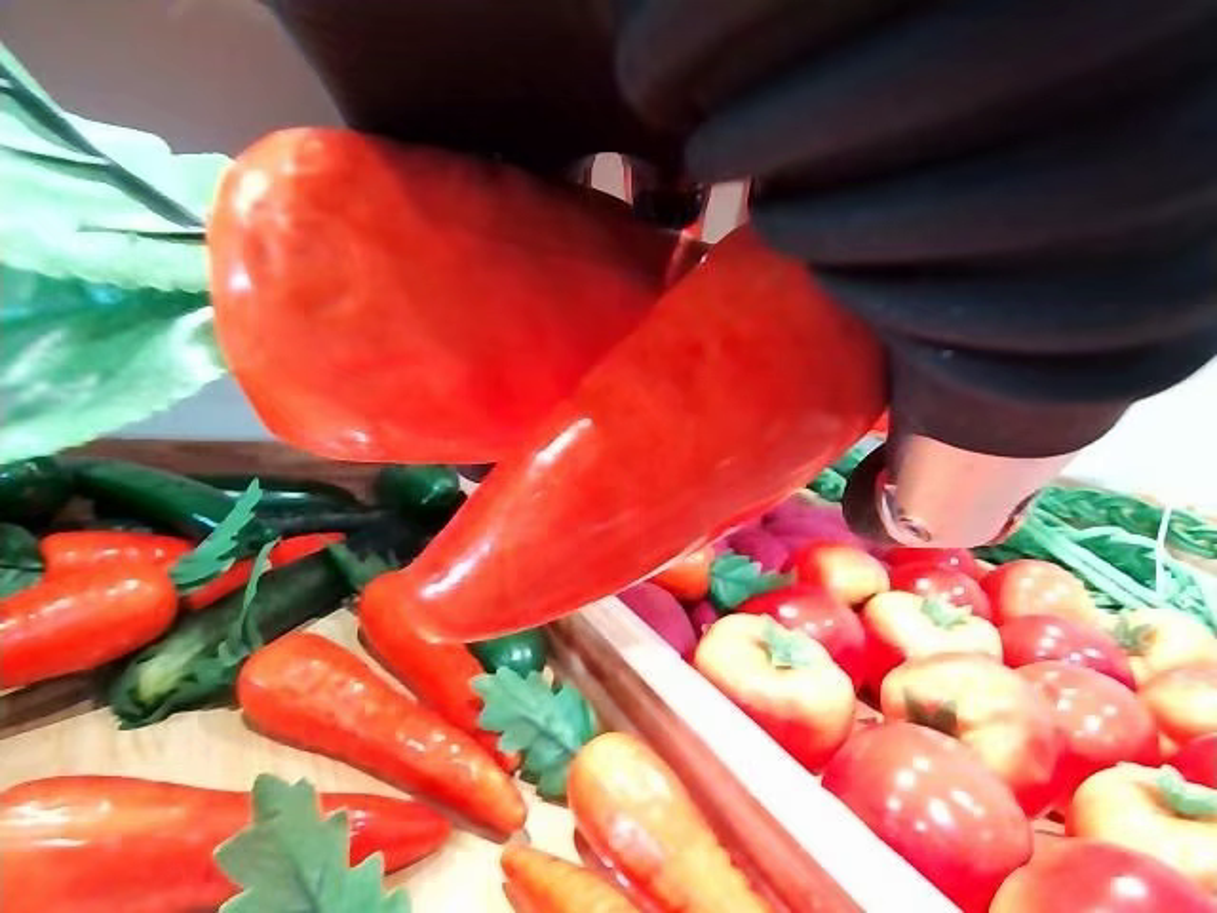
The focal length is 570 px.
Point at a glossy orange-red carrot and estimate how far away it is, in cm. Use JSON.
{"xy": [307, 689], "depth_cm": 24.8}
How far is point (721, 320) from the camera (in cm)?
8.7
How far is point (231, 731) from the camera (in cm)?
25.2
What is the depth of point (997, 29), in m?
0.040
